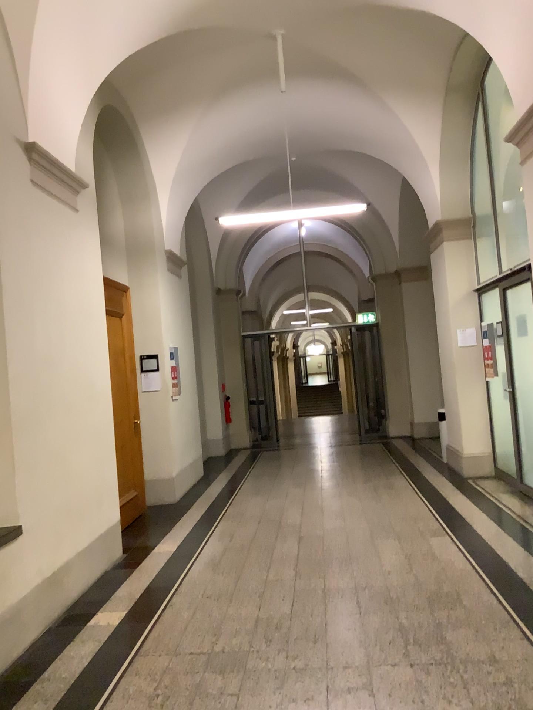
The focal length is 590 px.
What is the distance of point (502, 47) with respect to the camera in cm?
413

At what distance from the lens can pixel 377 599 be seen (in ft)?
11.8

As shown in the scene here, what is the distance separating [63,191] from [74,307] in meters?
0.85

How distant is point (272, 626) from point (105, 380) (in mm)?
2446

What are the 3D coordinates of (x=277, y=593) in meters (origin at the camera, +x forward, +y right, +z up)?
(3.81, 0.08, -1.58)

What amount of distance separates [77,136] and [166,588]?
336 cm

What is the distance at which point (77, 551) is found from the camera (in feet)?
13.4

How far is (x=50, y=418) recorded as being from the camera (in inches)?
150

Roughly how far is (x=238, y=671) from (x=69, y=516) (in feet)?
5.56

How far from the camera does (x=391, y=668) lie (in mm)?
2783

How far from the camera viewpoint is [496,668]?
2.72 metres

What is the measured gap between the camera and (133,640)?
330 cm

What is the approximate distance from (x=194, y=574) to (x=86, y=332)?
6.43 ft

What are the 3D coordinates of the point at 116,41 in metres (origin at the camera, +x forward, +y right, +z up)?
(4.75, -1.19, 2.44)

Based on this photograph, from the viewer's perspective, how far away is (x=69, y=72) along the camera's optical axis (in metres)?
4.30

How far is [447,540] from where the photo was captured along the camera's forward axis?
459 cm

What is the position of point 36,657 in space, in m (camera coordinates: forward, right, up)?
(3.19, -1.23, -1.66)
